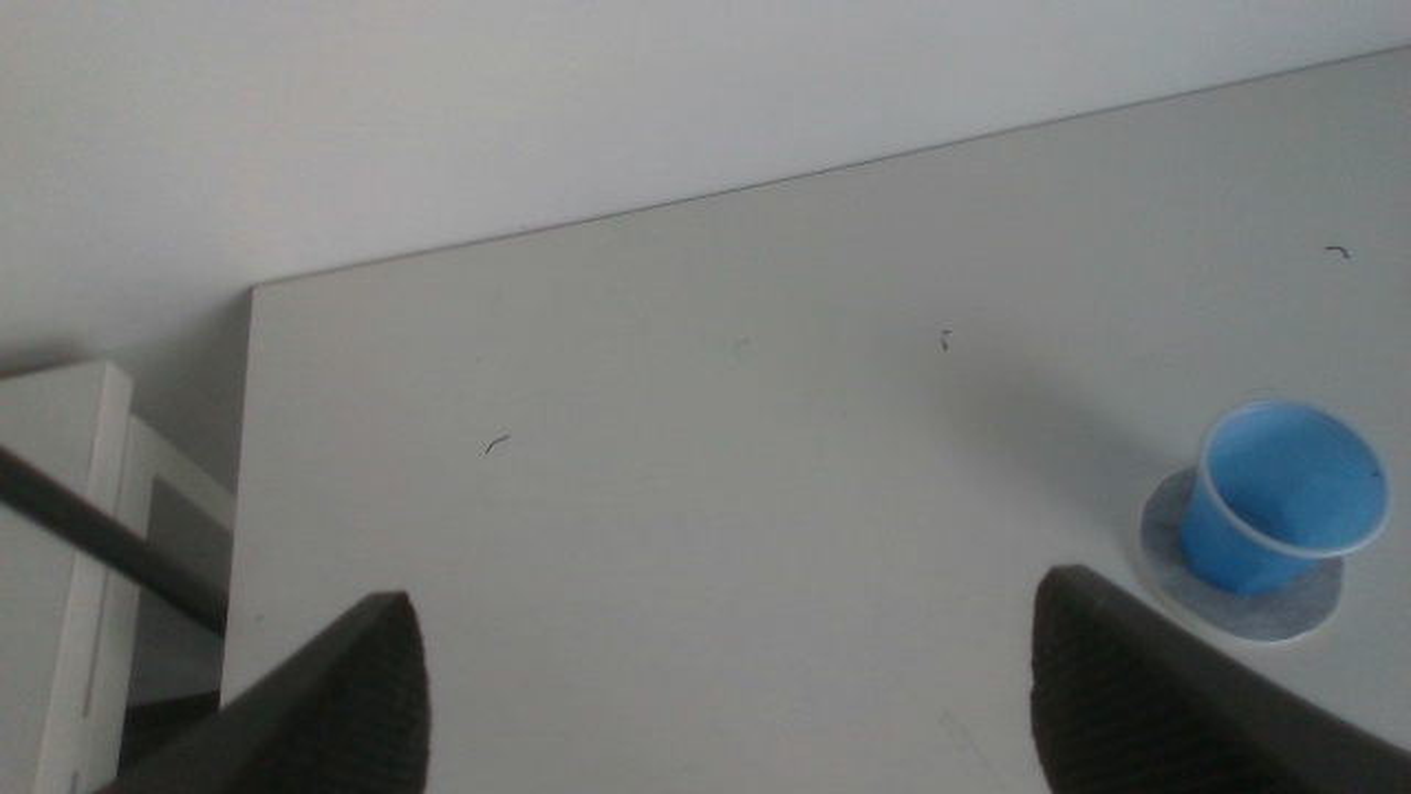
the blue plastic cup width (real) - 8.7 cm
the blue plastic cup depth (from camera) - 44.1 cm
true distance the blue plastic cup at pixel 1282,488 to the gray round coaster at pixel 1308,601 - 5.4 cm
